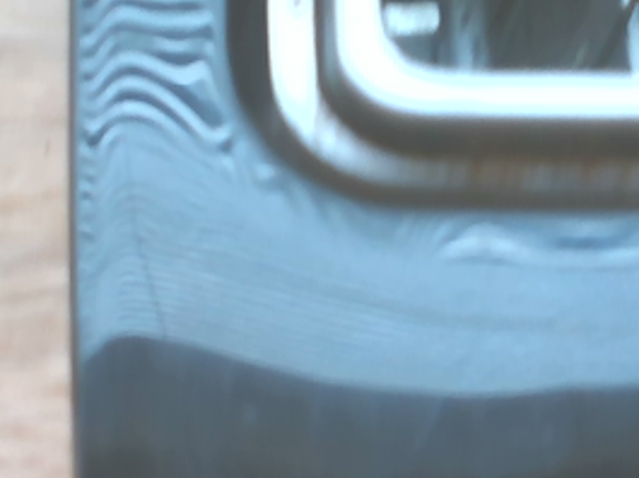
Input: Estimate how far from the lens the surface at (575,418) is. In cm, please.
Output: Approx. 10.6 cm
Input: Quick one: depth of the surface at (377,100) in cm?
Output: Approx. 11.7 cm
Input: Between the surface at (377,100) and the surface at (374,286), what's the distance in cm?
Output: Approx. 1.7 cm
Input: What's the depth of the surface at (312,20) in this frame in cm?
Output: Approx. 12.0 cm
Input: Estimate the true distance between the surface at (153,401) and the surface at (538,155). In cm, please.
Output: Approx. 3.8 cm
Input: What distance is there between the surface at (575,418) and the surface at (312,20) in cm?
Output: Approx. 3.9 cm
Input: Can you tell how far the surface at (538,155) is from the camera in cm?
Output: Approx. 11.9 cm
